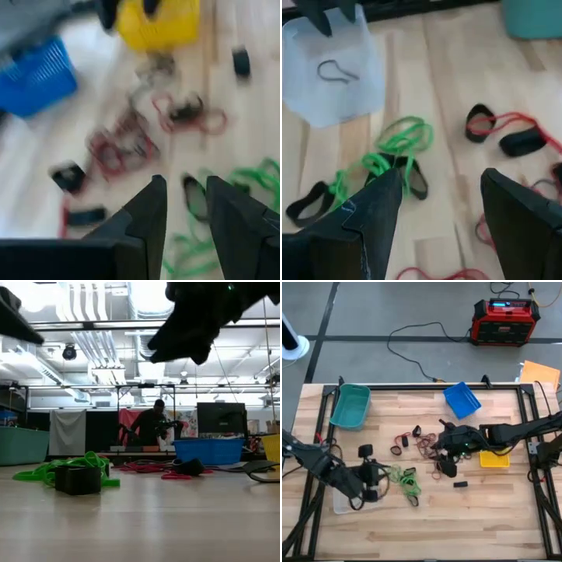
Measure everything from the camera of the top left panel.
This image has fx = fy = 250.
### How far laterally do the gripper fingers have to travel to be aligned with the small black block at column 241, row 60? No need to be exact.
Right by 97 millimetres.

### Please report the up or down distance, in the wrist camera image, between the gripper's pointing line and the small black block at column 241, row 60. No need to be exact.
Up by 43 millimetres.

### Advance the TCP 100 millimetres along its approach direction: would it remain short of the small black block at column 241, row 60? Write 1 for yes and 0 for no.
1

